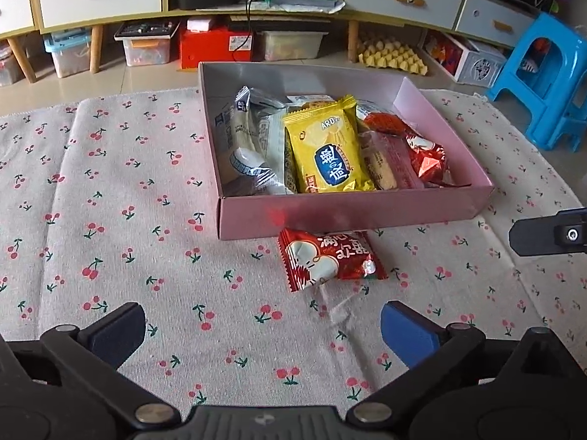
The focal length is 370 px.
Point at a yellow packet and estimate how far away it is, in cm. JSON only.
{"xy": [322, 133], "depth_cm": 28.5}
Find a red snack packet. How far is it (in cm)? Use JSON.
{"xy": [427, 155], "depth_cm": 29.8}
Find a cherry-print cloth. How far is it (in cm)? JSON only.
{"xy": [40, 220], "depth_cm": 26.1}
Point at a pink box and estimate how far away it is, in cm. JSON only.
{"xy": [258, 216], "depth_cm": 25.3}
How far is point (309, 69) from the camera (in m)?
0.380
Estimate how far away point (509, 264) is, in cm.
28.6
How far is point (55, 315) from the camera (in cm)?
21.5
